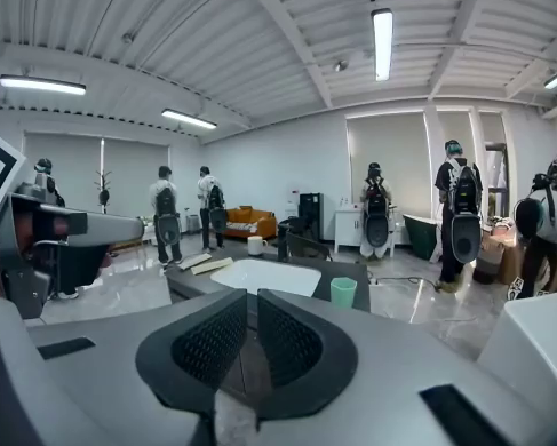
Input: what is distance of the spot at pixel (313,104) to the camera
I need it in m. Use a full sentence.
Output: From where the picture was taken, the spot at pixel (313,104) is about 2.980 m away.
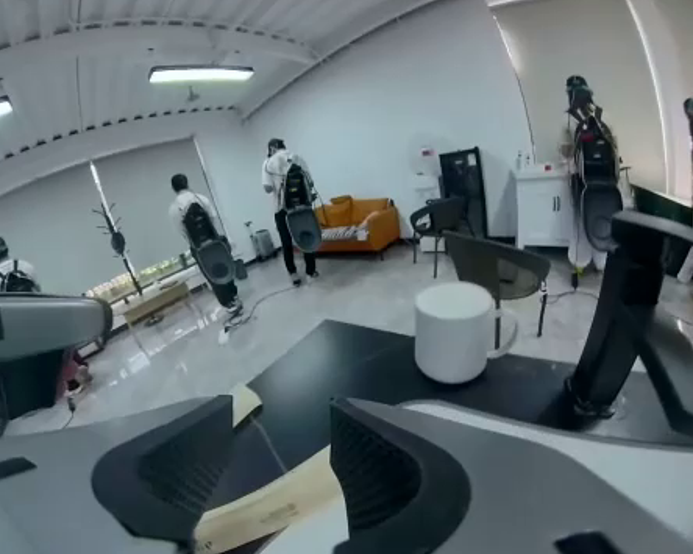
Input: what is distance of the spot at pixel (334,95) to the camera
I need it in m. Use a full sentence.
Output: From where the picture was taken, the spot at pixel (334,95) is about 2.727 m away.
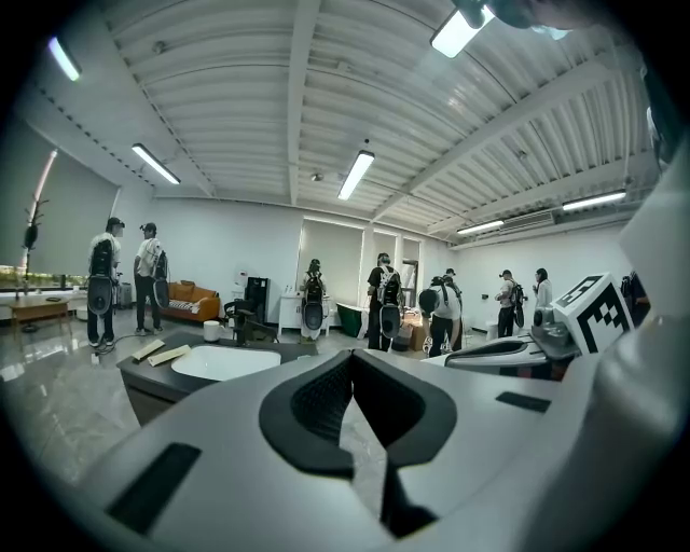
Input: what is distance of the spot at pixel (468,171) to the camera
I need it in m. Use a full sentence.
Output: From where the picture was taken, the spot at pixel (468,171) is about 1.888 m away.
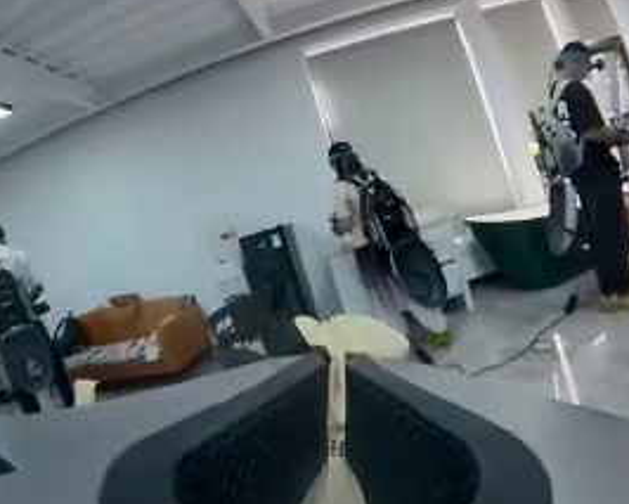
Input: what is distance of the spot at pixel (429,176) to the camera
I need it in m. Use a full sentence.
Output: From where the picture was taken, the spot at pixel (429,176) is about 3.080 m away.
